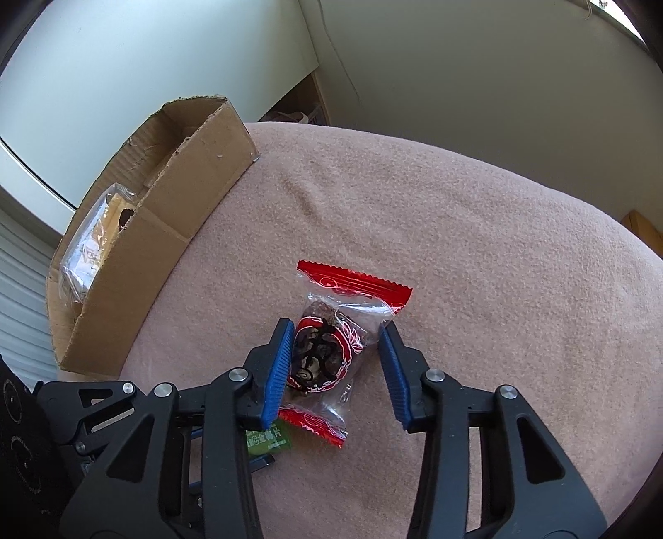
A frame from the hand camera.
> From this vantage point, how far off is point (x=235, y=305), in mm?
152 mm
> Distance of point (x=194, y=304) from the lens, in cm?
16 cm
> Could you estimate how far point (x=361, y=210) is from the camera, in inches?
6 in
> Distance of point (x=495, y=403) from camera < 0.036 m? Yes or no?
No
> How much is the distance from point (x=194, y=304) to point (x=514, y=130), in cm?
65 cm
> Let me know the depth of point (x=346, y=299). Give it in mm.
116 mm
